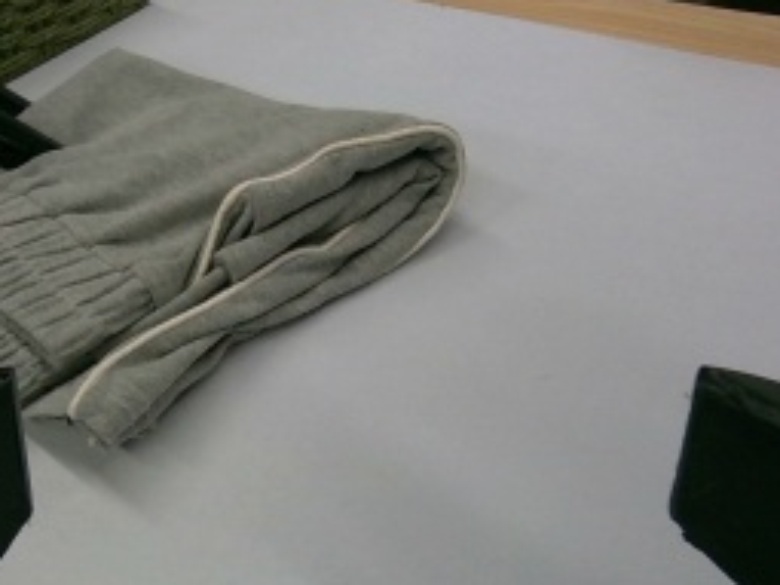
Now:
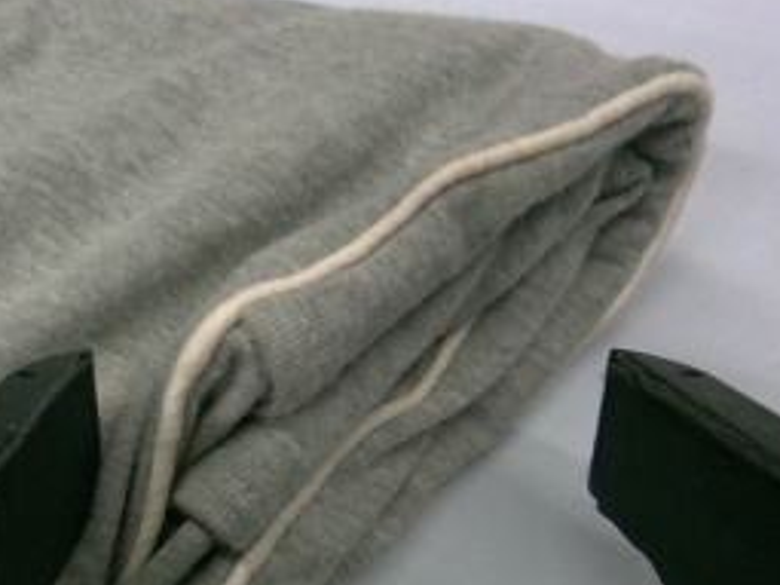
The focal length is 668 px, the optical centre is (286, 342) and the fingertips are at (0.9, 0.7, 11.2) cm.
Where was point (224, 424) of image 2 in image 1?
[237, 232]
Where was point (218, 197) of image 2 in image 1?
[254, 168]
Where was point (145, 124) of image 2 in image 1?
[230, 144]
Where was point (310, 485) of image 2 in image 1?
[268, 266]
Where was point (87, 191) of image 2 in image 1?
[201, 166]
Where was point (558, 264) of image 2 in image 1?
[393, 206]
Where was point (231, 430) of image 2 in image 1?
[240, 237]
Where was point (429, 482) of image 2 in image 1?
[326, 292]
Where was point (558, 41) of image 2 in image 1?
[405, 118]
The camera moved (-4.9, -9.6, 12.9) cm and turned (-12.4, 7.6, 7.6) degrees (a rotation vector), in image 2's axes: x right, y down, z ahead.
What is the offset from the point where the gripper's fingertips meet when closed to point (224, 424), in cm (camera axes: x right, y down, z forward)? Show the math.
In image 1: (237, 232)
Lens distortion: small
With the camera's turn undone = (237, 232) rotated by (12.4, -7.6, -7.6) degrees = (115, 86)
Shift in y = 86 − 424 = -338 px
Pixels from centre = 86 − 342 = -256 px
Depth = (focal length × move down − pixels from centre × move ahead) / shift = (668 × (-9.6) − (-256) × 12.9) / (-338) = (-6412.8 − (-3302.4)) / (-338) = -3110.4 / (-338) = 9.2 cm
Right of the camera = (x − centre x) × depth / focal length = (224 − 286) × 9.2 / 668 = -0.9 cm
Down from the camera = (y − centre y) × depth / focal length = (424 − 342) × 9.2 / 668 = 1.1 cm
From the fingertips = (right, down, depth) − fingertips = (-0.9, 1.1, 9.2) − (0.9, 0.7, 11.2) = (-1.8, 0.4, -2.0) cm
Between the fingers? yes
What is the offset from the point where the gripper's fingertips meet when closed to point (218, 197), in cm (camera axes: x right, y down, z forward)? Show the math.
In image 1: (254, 168)
Lens distortion: small
With the camera's turn undone = (254, 168) rotated by (12.4, -7.6, -7.6) degrees = (122, 10)
Shift in y = 10 − 197 = -187 px
Pixels from centre = 10 − 342 = -332 px
Depth = (focal length × move down − pixels from centre × move ahead) / shift = (668 × (-9.6) − (-332) × 12.9) / (-187) = (-6412.8 − (-4282.8)) / (-187) = -2130 / (-187) = 11.4 cm
Right of the camera = (x − centre x) × depth / focal length = (218 − 286) × 11.4 / 668 = -1.2 cm
Down from the camera = (y − centre y) × depth / focal length = (197 − 342) × 11.4 / 668 = -2.5 cm
From the fingertips = (right, down, depth) − fingertips = (-1.2, -2.5, 11.4) − (0.9, 0.7, 11.2) = (-2.1, -3.2, 0.2) cm
Between the fingers? no
